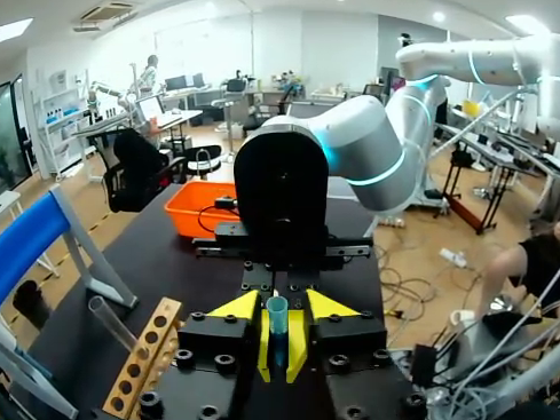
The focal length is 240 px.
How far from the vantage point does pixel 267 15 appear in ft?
12.526

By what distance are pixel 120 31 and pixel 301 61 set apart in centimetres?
402.7

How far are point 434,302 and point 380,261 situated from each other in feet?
1.581

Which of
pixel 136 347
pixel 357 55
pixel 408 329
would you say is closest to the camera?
pixel 136 347

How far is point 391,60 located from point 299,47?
6.314 feet

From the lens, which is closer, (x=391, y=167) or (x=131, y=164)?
(x=391, y=167)

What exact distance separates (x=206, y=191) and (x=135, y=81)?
9.123 feet

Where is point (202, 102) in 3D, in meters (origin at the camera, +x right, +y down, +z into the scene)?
(-1.714, -2.350, 4.776)

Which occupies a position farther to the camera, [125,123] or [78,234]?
[125,123]

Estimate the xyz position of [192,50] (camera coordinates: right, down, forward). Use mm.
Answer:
(-2014, -3641, 4460)

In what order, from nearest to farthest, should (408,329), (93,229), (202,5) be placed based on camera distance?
(408,329)
(93,229)
(202,5)

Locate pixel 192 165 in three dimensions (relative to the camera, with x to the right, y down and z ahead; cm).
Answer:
(-71.2, -36.1, 188.0)

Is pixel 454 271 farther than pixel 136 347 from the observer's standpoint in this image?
Yes

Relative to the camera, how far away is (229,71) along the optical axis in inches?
182.35

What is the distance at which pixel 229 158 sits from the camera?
3107mm

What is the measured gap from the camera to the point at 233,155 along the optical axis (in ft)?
10.267

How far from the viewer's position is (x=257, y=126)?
2488 millimetres

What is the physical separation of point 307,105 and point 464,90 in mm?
4433

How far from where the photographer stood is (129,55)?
3.997 metres

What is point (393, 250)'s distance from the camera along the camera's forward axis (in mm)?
1624

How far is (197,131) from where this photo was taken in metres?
4.288

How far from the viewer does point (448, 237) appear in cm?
169.0

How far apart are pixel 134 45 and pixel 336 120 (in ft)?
20.776
